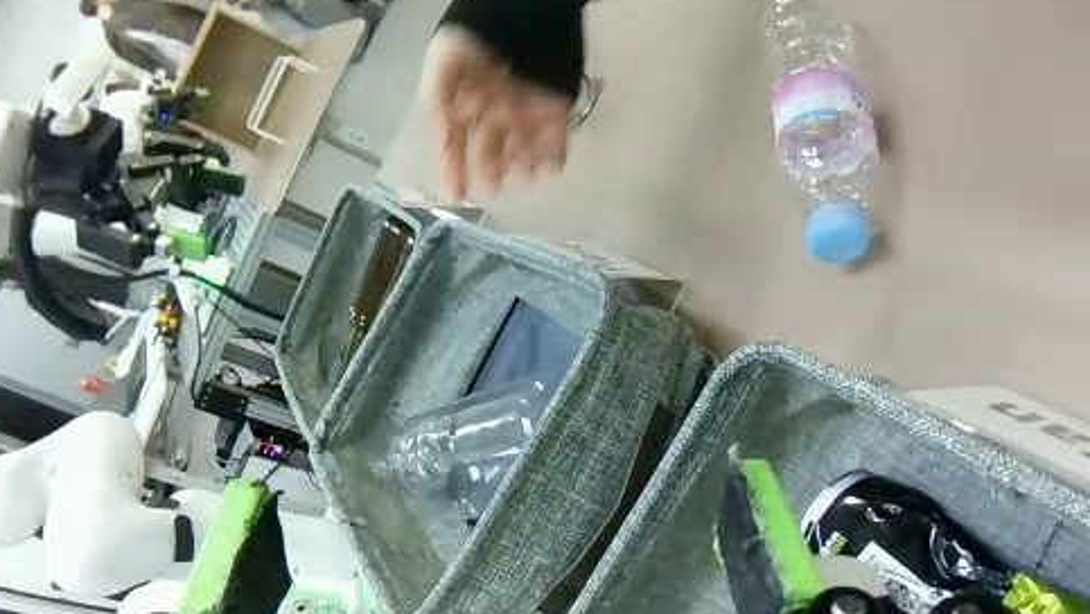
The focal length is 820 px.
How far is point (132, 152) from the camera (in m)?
0.632
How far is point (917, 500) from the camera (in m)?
0.284
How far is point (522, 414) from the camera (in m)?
0.593
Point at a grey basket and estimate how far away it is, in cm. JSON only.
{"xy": [463, 583], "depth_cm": 39.9}
